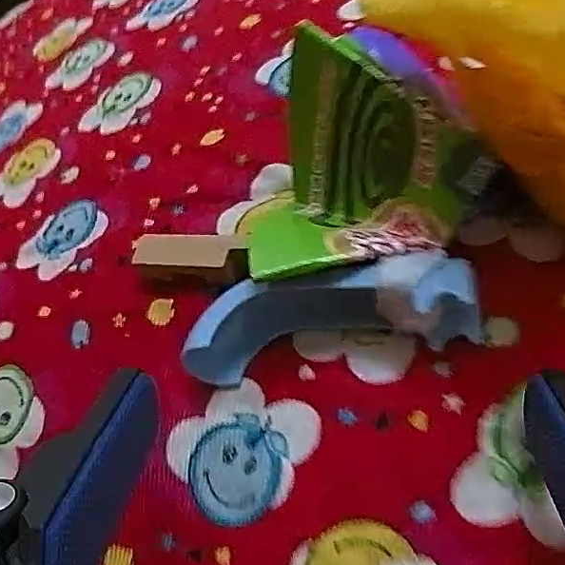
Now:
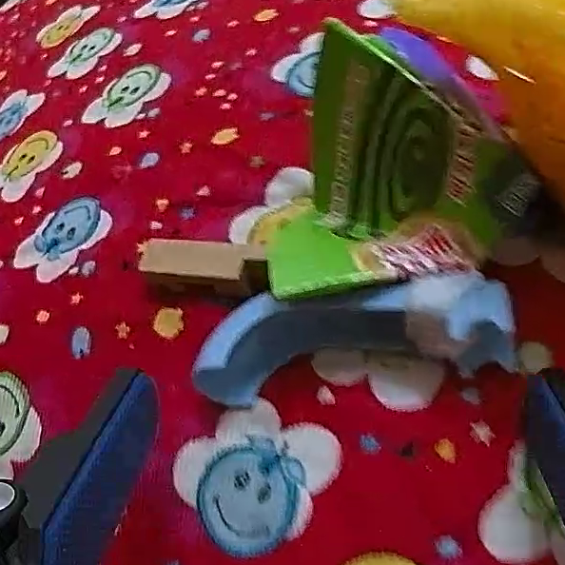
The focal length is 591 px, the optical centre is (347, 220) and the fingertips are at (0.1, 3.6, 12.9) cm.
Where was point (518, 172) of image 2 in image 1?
[476, 156]
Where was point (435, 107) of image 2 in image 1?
[399, 100]
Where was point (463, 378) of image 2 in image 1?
[433, 352]
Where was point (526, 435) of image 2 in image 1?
[495, 406]
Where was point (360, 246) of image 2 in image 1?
[334, 232]
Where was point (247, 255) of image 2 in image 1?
[233, 245]
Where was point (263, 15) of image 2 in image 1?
[247, 21]
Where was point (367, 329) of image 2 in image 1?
[342, 309]
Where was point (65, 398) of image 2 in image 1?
[66, 390]
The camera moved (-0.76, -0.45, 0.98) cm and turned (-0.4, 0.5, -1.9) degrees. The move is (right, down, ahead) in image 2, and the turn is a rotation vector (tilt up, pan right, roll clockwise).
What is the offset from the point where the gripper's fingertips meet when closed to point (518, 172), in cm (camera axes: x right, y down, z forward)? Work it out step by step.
In image 1: (476, 156)
Lens distortion: small
Without the rotation = (476, 156) rotated by (0.4, -0.5, 1.9) degrees = (473, 156)
Shift in x = 473 - 518 = -45 px
Pixels from centre = 473 - 347 = 126 px
Depth = (focal length · move right - pixels from centre · move ahead) / shift = (591 · (-0.76) - 126 · 0.98) / (-45) = (-449.16 - 123.48) / (-45) = -572.64 / (-45) = 12.7 cm
Right of the camera = (x - centre x) · depth / focal length = (518 - 347) · 12.7 / 591 = 3.7 cm
Down from the camera = (y - centre y) · depth / focal length = (172 - 220) · 12.7 / 591 = -1.0 cm
Offset = (right, down, depth) - fingertips = (3.7, -1.0, 12.7) - (0.1, 3.6, 12.9) = (3.6, -4.6, -0.2) cm
Would closing now pinch that exact spot? no
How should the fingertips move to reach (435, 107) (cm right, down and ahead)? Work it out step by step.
In image 1: (399, 100)
Lens distortion: small
Without the rotation = (399, 100) rotated by (0.4, -0.5, 1.9) degrees = (398, 97)
Shift in x = 398 - 435 = -37 px
Pixels from centre = 398 - 347 = 51 px
Depth = (focal length · move right - pixels from centre · move ahead) / shift = (591 · (-0.76) - 51 · 0.98) / (-37) = (-449.16 - 49.98) / (-37) = -499.14 / (-37) = 13.5 cm
Right of the camera = (x - centre x) · depth / focal length = (435 - 347) · 13.5 / 591 = 2.0 cm
Down from the camera = (y - centre y) · depth / focal length = (107 - 220) · 13.5 / 591 = -2.6 cm
Offset = (right, down, depth) - fingertips = (2.0, -2.6, 13.5) - (0.1, 3.6, 12.9) = (1.9, -6.2, 0.6) cm
Would closing now pinch that exact spot? no
